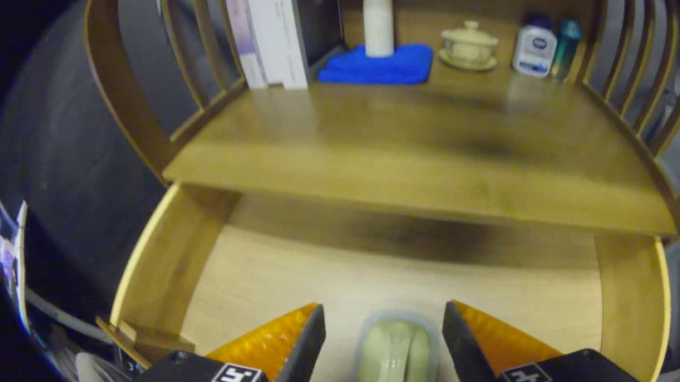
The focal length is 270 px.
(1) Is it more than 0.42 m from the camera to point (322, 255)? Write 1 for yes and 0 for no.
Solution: 0
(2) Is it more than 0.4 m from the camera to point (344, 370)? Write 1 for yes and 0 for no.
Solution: 0
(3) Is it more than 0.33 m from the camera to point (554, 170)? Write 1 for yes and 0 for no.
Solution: 0
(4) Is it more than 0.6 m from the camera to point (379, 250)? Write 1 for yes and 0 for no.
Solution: 0
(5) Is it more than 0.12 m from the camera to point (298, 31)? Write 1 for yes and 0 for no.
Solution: 1
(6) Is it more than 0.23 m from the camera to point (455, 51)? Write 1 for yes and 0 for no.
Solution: 1
